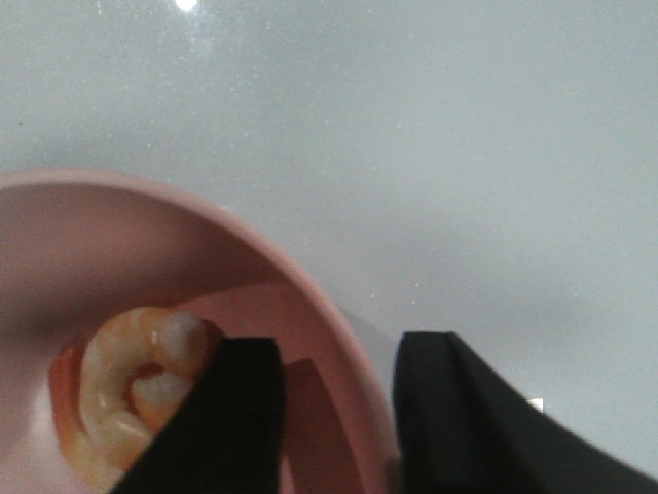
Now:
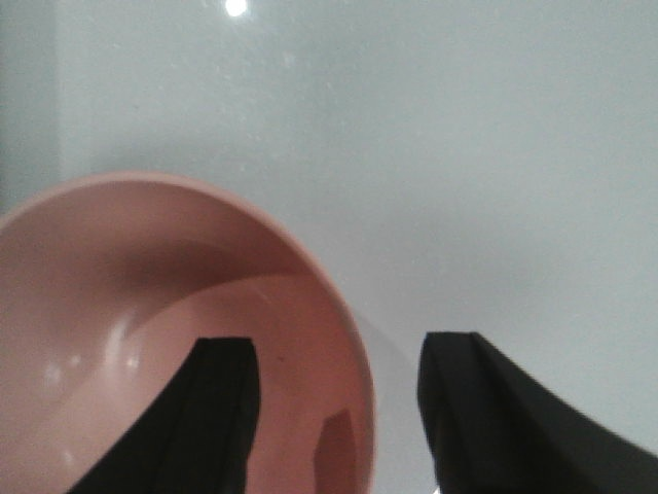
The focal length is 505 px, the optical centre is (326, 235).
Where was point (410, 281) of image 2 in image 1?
[381, 303]
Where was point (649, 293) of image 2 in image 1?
out of view
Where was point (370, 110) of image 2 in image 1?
[306, 88]
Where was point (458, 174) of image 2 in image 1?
[427, 160]
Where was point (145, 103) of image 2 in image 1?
[13, 108]
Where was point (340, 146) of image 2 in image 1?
[273, 139]
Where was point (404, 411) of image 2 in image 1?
hidden
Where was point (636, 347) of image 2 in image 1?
out of view
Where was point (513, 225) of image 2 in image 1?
[504, 218]
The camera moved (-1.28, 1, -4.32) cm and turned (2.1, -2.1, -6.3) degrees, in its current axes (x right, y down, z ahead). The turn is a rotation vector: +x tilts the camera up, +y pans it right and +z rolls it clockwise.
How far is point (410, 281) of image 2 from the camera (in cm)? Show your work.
Match in image 1: (381, 303)
Lens distortion: small
Corrected for the turn = (381, 303) rotated by (-2.1, 2.1, 6.3) degrees = (391, 329)
Parallax in y = 329 − 281 = 48 px
Pixels from centre = 329 − 235 = 94 px
Depth = (focal length × move down − pixels from centre × move ahead) ÷ parallax = (505 × 1 − 94 × (-4.32)) ÷ 48 = (505 − (-406.08)) ÷ 48 = 911.08 ÷ 48 = 19.0 cm
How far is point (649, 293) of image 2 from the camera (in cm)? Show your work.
Match in image 1: out of view, so can't triangulate
Depth by eye ≈ 18.1 cm
